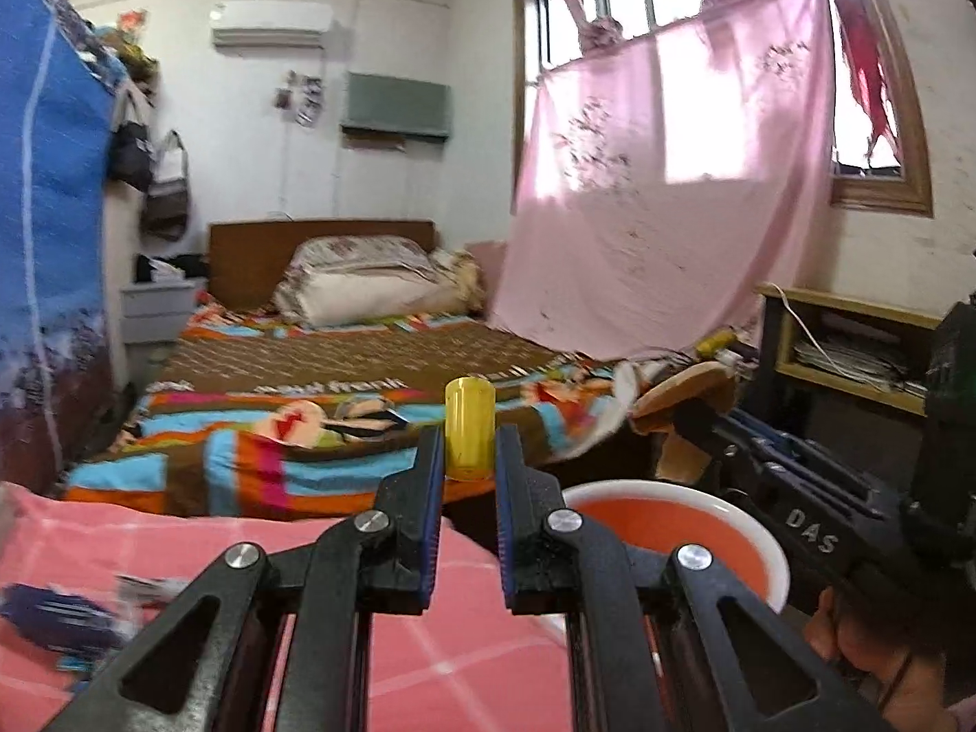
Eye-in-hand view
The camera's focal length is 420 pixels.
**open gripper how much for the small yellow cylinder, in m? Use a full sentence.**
To fit around the small yellow cylinder, the fingers should spread 0.015 m.

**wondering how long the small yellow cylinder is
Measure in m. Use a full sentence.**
Along its longest axis, the small yellow cylinder measures 0.031 m.

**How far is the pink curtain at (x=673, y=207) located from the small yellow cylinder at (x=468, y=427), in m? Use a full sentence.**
A string stretched from the pink curtain to the small yellow cylinder would measure 1.309 m.

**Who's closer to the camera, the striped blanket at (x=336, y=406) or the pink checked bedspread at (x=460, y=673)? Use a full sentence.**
In the comparison between the striped blanket and the pink checked bedspread, the closer to the camera is the pink checked bedspread.

